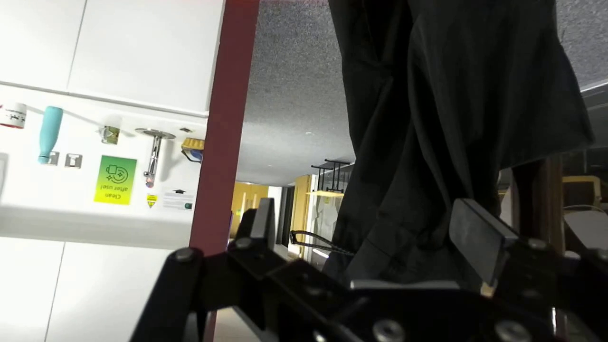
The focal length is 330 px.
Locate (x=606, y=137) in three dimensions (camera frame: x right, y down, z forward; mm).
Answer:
(3472, -369, 3682)

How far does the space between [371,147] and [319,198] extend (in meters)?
8.660

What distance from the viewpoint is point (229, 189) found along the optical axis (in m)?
1.557

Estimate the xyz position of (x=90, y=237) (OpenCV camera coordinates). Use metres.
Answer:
(-1.228, 0.395, 1.911)

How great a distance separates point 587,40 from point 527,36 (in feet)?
8.222

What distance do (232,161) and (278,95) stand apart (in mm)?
2094

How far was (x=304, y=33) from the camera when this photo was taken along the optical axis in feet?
7.460

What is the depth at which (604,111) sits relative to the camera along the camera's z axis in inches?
118.66

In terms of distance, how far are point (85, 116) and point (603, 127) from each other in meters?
4.605

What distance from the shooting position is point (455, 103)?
0.232 metres

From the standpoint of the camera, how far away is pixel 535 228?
11.33 inches

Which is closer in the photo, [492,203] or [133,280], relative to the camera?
[492,203]

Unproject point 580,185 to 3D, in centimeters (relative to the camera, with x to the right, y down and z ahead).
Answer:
(337.6, 17.3, 390.6)

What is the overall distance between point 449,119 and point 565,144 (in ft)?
0.317

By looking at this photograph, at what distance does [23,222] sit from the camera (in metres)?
1.857

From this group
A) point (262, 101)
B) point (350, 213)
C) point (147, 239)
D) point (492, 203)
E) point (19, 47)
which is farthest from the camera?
point (262, 101)

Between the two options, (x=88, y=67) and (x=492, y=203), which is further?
(x=88, y=67)

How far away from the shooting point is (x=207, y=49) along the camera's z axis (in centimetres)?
159.1

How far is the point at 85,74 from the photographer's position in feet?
4.823

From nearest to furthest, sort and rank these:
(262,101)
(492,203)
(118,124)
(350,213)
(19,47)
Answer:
1. (492,203)
2. (350,213)
3. (19,47)
4. (118,124)
5. (262,101)

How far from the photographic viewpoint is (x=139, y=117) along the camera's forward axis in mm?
1577

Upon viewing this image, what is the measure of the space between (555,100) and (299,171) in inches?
344.33

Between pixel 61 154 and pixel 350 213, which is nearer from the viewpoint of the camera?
pixel 350 213
